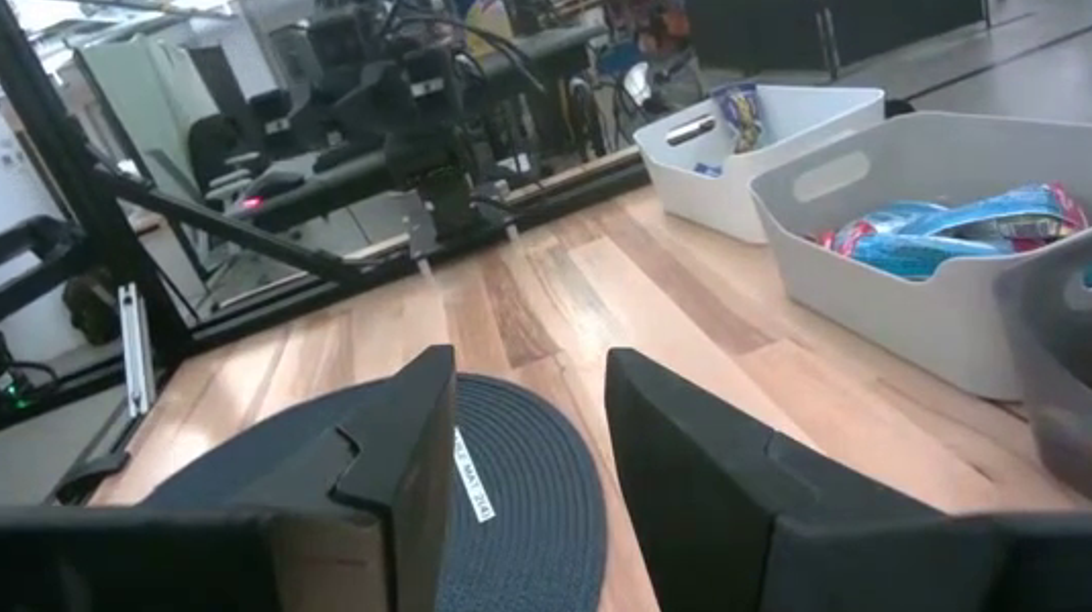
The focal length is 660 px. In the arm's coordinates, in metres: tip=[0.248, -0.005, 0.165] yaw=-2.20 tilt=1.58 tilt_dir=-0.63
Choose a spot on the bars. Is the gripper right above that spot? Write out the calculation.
Bars: pixel (948, 227)
Spot straight below the gripper: below the picture
Gap right in the picture: about 0.223 m
Gap up in the picture: about 0.249 m
Picture right, in the arm's axes = (cos(yaw), sin(yaw)) = (cos(-2.20), sin(-2.20)) = (-0.589, -0.808)
Picture up, in the arm's axes = (-sin(yaw), cos(yaw)) = (0.808, -0.589)
Move = gap right * picture right + gap up * picture up = 0.223 * (-0.589, -0.808) + 0.249 * (0.808, -0.589) = (0.070, -0.327) m
Target = tip + move = (0.248, -0.005) + (0.070, -0.327) = (0.318, -0.332) m
Distance to move = sqrt(0.070^2 + (-0.327)^2) = 0.334 m
Lined up (within 0.02 m)? 0.334 >= 0.02, so no
